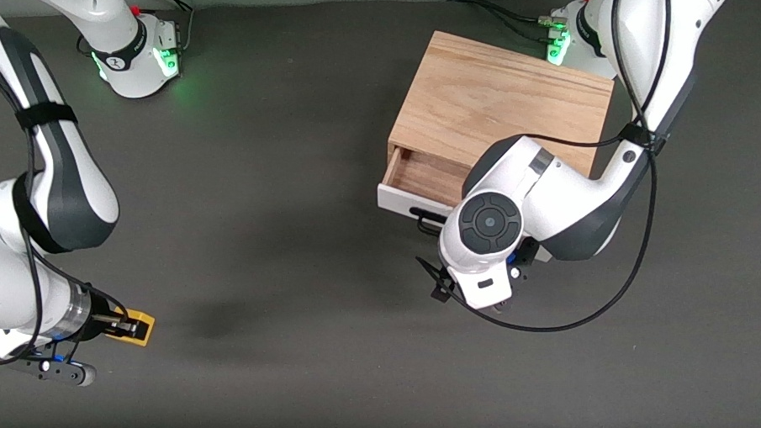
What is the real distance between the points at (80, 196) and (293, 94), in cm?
71.9
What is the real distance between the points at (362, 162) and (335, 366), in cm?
43.9
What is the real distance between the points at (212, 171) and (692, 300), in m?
1.000
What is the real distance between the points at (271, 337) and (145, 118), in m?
0.596
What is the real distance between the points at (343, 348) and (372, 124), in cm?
49.4
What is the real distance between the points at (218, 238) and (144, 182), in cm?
21.5
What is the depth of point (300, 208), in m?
1.157
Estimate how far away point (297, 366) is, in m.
1.041
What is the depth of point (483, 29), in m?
1.296
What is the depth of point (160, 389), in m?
1.030
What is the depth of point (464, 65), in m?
1.006
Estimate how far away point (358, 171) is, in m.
1.180
